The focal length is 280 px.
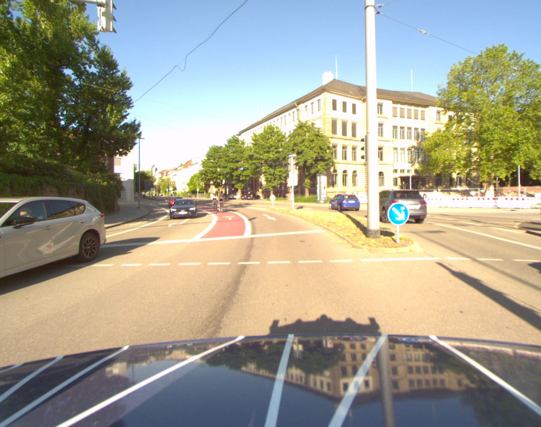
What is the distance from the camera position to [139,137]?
29.4 meters

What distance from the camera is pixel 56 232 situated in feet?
21.2

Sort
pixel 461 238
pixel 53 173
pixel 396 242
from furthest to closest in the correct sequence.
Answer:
pixel 53 173, pixel 461 238, pixel 396 242

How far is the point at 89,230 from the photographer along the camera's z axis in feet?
24.4

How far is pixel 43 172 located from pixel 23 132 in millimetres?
11787

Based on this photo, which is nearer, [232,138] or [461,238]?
[461,238]

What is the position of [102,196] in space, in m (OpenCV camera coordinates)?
(-12.44, -1.31, 21.73)

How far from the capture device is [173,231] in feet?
46.1

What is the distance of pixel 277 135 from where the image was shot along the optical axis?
52559 millimetres

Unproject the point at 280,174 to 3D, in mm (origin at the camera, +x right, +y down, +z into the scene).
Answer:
(2122, -7415, 52316)

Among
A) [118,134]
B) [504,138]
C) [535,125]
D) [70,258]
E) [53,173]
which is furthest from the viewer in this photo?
[535,125]

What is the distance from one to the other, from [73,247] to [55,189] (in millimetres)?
12651

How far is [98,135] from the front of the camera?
26.1 meters

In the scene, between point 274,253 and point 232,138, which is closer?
point 274,253

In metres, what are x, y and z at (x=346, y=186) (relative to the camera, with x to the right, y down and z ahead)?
(14.06, -4.99, 49.43)

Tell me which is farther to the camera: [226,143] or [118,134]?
[226,143]

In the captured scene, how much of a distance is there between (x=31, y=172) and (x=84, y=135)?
14.3 m

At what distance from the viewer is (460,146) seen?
139 ft

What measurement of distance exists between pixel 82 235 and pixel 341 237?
723 centimetres

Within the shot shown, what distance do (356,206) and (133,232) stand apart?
1545 cm

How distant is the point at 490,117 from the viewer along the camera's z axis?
3101cm

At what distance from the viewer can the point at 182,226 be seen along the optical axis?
16.0 m

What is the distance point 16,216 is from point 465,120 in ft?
149
